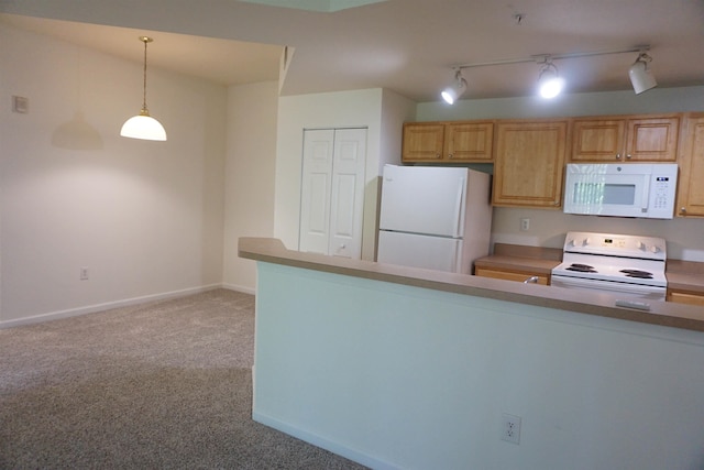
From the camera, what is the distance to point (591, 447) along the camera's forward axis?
168cm

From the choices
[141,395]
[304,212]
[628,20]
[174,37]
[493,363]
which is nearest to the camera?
[493,363]

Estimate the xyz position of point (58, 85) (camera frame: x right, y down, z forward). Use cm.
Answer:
(-268, -137, 409)

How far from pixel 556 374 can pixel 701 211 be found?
90.8 inches

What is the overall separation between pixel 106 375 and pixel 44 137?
2327 millimetres

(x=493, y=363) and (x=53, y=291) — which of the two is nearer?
(x=493, y=363)

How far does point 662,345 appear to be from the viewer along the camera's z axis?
1.56 meters

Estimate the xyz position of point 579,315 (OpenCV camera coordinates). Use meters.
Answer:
(0.85, 0.30, 1.67)

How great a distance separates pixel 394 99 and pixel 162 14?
6.99ft

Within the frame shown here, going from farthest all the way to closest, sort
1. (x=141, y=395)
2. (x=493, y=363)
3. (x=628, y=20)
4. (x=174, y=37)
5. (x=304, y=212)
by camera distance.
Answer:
(x=304, y=212), (x=174, y=37), (x=141, y=395), (x=628, y=20), (x=493, y=363)

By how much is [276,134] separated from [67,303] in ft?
8.98

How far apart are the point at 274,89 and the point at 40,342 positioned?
3.42 meters

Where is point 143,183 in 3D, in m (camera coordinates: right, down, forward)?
(-2.26, -0.56, 4.86)

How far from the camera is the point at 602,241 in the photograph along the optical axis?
12.2 ft

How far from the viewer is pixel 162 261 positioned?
16.9ft

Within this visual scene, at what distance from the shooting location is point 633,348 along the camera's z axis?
1.60 metres

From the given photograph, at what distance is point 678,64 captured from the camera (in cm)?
289

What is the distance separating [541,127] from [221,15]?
253cm

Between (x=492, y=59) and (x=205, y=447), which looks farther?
(x=492, y=59)

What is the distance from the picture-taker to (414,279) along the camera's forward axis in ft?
6.42

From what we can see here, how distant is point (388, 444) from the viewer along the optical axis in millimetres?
2129

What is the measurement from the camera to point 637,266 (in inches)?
139

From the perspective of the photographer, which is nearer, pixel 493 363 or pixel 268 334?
pixel 493 363
